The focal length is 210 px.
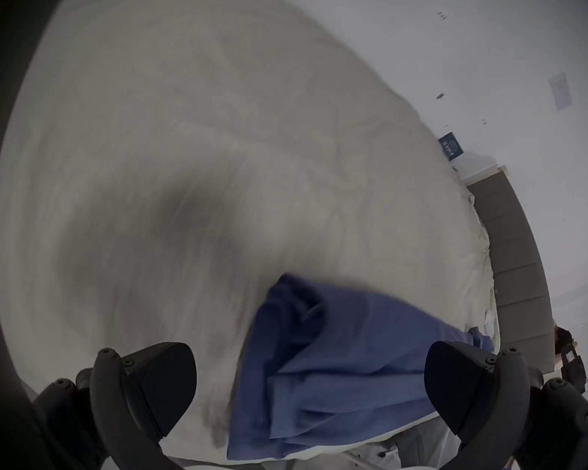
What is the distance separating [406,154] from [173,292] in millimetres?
468

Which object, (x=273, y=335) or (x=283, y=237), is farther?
(x=283, y=237)

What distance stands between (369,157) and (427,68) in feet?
3.054

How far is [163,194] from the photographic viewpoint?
4.42 inches

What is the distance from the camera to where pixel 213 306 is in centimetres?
11.0

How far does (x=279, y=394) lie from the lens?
10.6 centimetres

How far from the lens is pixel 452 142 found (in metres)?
0.913

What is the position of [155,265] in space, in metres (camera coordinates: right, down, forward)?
(-0.075, 0.016, 0.099)

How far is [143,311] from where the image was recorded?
0.087 metres

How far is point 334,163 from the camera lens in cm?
22.0

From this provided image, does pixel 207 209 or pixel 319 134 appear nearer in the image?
pixel 207 209

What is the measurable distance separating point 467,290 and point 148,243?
0.629 m

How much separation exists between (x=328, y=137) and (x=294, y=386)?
24.6 cm

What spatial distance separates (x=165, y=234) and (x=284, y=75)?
25.0 cm

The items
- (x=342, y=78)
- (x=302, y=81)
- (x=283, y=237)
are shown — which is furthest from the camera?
(x=342, y=78)

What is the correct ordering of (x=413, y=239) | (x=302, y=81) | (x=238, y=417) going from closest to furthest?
(x=238, y=417) → (x=302, y=81) → (x=413, y=239)

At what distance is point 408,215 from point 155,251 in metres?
0.323

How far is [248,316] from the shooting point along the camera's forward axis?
11.9 cm

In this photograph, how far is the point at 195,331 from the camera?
0.099 meters

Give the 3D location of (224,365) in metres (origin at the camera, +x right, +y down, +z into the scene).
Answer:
(-0.040, 0.073, 0.101)

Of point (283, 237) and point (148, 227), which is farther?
point (283, 237)

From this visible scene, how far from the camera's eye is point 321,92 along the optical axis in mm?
267

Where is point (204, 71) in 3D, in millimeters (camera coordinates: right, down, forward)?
(-93, -162, 159)
